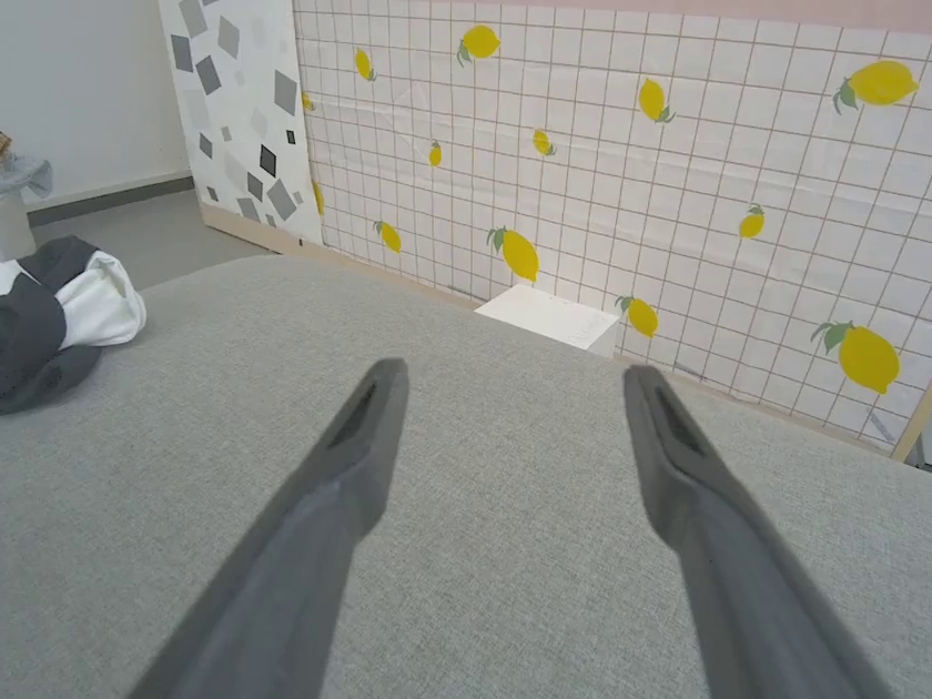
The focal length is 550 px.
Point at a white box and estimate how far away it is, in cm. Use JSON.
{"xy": [526, 307], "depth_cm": 102.4}
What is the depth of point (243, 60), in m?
1.294
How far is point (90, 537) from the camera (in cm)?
27.0
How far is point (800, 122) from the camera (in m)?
0.724
